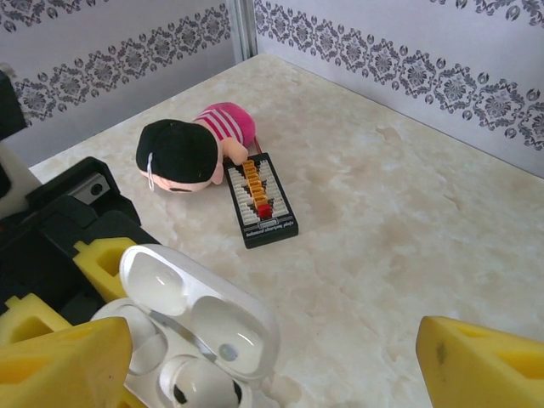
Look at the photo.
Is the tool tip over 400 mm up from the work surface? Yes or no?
no
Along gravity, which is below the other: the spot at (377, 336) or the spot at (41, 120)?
the spot at (377, 336)
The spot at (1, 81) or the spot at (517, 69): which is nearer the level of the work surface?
the spot at (517, 69)
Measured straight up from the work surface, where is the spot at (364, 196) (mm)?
about 0 mm
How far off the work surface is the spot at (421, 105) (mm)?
about 29 mm
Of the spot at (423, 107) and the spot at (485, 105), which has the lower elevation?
the spot at (423, 107)
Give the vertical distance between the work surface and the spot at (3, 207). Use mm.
about 249 mm
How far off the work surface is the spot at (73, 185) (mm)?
about 239 mm
